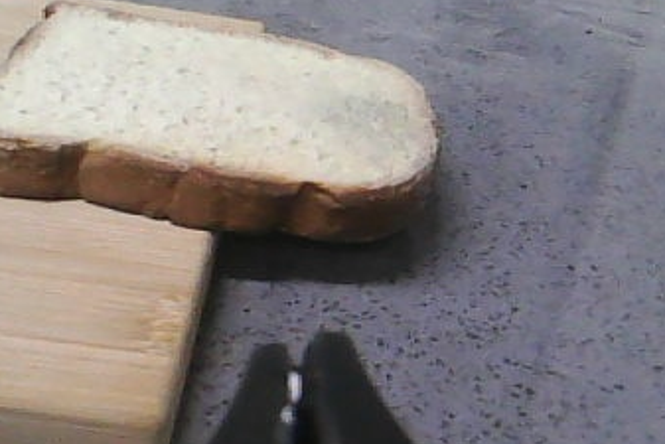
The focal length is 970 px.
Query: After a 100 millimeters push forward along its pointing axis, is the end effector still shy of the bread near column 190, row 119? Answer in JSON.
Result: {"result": true}
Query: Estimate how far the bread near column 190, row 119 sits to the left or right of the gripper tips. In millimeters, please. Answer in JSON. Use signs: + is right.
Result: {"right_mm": -34}
